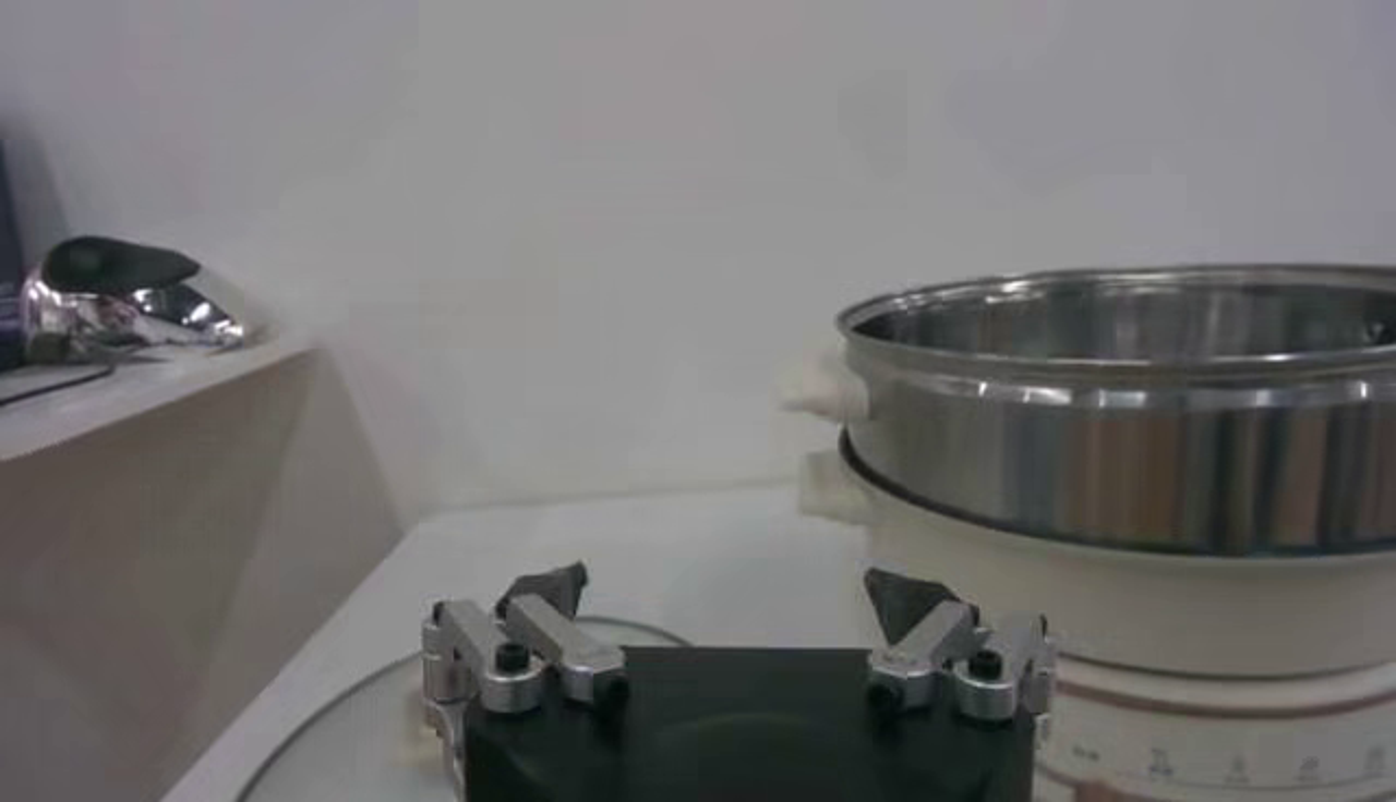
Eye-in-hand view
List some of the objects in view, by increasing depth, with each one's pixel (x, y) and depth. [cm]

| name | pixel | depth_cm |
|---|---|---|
| shiny silver metal object | [1211, 410] | 24.9 |
| silver steamer pot | [1189, 469] | 25.6 |
| white electric cooker | [1126, 726] | 29.4 |
| shiny silver metal object | [94, 299] | 62.7 |

